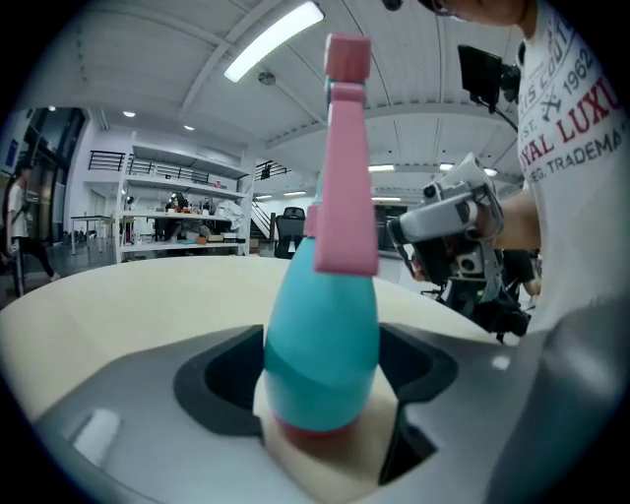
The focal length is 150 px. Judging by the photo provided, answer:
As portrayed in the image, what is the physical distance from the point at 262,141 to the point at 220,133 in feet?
2.930

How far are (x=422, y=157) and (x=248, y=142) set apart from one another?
12.533ft

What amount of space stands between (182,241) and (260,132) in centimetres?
253.3

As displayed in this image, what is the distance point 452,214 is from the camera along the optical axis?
0.093 meters

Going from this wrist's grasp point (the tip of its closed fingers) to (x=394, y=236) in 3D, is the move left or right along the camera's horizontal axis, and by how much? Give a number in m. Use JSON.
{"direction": "right", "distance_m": 0.053}

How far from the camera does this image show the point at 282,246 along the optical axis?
6.932 ft

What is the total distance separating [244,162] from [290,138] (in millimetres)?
1053

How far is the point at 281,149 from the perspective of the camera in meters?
3.102

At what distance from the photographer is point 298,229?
2072 millimetres

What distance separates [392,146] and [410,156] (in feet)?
1.925

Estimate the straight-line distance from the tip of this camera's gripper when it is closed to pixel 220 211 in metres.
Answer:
2.530

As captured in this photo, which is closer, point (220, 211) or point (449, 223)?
point (449, 223)

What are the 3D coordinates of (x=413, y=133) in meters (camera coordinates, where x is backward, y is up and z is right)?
(-1.947, 2.126, 1.705)

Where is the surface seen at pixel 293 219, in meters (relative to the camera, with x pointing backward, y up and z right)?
(-2.014, 0.463, -0.339)

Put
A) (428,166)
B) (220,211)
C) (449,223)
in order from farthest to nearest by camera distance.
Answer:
(428,166) > (220,211) > (449,223)

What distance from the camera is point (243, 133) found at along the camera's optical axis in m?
2.347

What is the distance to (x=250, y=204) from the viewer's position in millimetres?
2514

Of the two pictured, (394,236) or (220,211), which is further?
(220,211)

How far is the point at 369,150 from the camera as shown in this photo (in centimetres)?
283.4

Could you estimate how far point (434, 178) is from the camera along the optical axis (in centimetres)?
331.9

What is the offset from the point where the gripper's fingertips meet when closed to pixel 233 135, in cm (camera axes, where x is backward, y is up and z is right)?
(-213.9, 237.2, -167.8)

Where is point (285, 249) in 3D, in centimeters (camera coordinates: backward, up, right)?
(-209.3, 3.9, -46.2)

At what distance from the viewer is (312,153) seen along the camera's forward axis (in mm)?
3253

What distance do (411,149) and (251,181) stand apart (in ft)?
10.793

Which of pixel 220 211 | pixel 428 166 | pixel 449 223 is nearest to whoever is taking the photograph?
pixel 449 223
